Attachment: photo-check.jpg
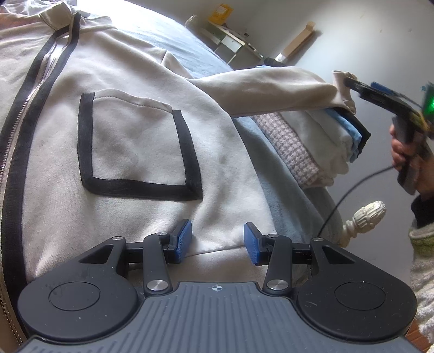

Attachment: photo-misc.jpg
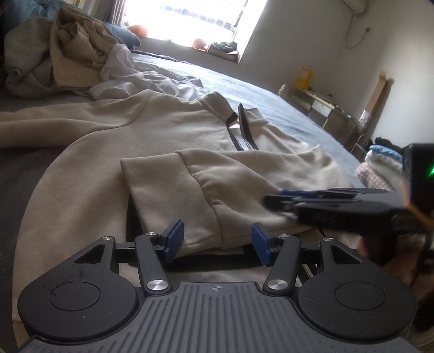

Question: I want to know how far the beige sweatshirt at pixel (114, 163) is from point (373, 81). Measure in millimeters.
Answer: 2371

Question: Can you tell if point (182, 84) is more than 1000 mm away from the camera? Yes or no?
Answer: no

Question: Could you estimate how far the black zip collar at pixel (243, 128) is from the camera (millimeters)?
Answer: 424

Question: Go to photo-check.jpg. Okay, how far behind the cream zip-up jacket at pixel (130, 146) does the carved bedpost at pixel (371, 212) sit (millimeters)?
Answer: 349

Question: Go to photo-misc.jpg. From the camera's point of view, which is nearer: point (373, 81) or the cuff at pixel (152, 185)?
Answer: cuff at pixel (152, 185)

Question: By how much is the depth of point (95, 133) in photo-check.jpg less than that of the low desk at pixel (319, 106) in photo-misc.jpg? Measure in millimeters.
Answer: 1570

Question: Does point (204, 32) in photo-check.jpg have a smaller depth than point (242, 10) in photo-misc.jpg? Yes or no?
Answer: yes

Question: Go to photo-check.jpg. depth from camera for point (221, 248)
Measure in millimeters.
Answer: 147

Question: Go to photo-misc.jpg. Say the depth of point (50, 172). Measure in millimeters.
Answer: 136

